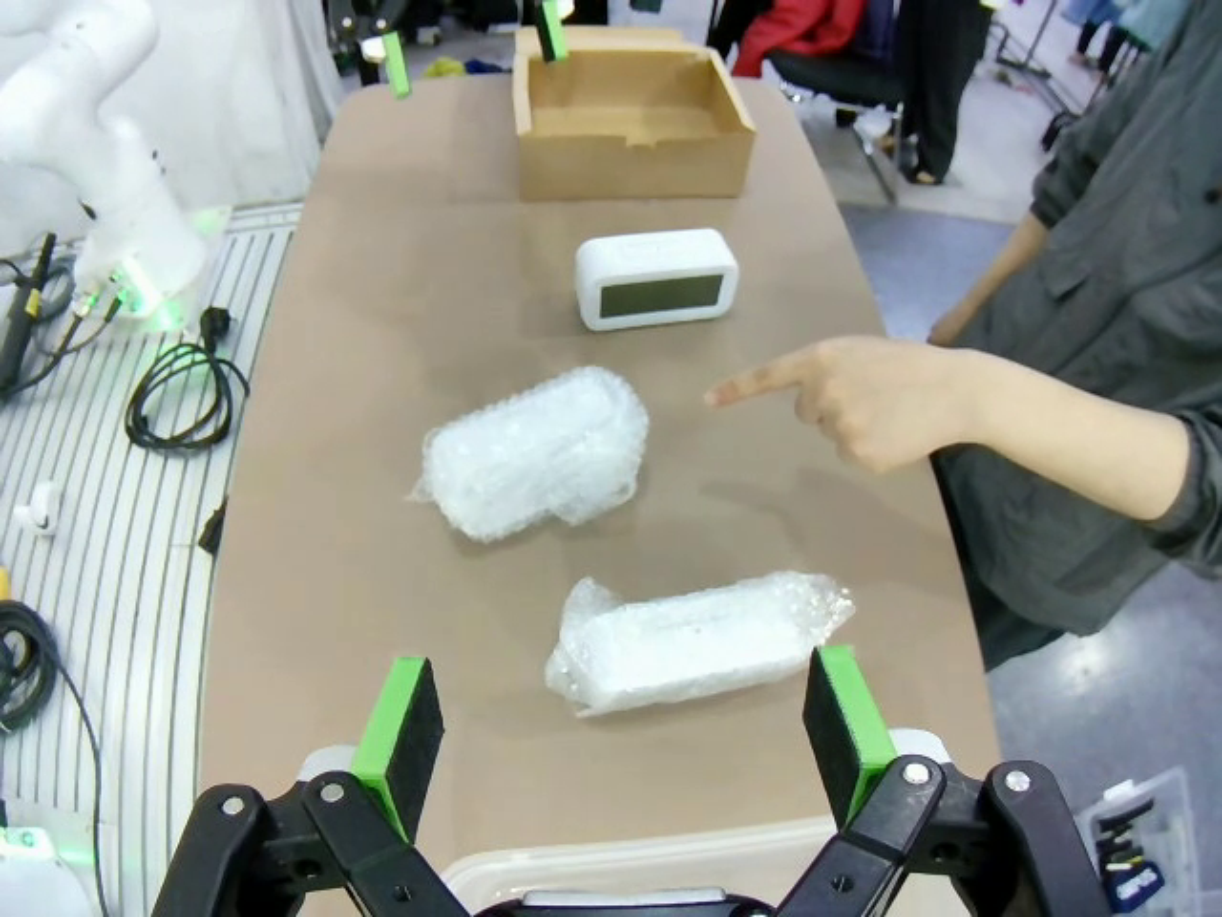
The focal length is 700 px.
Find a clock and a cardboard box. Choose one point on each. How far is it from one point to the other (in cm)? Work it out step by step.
Clock: pixel (646, 277), depth ≈ 56.4 cm
Cardboard box: pixel (642, 115), depth ≈ 78.5 cm
Offset in the image plane ≈ 28.0 cm
Depth offset = 78.5 - 56.4 = 22.1 cm
Straight-line distance = √(offset in the image plane² + depth offset²) = √(28.0² + 22.1²) = 35.7 cm
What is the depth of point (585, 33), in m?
0.782
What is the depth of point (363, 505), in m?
0.520
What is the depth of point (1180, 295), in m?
0.394
